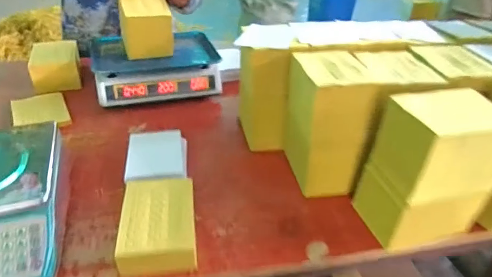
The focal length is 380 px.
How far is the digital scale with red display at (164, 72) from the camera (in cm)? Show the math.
Endpoints: (90, 67), (221, 59)
Physical span ≈ 37.0 cm
Apparent span = √((221 - 90)² + (67 - 59)²) = 131 px
Distance from the camera = focal length · physical span / apparent span = 380 · 37.0 / 131 = 107.3 cm
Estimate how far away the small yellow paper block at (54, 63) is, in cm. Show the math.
Endpoints: (27, 67), (79, 67)
Physical span ≈ 14.8 cm
Apparent span = 79 - 27 = 52 px
Distance from the camera = focal length · physical span / apparent span = 380 · 14.8 / 52 = 108.2 cm
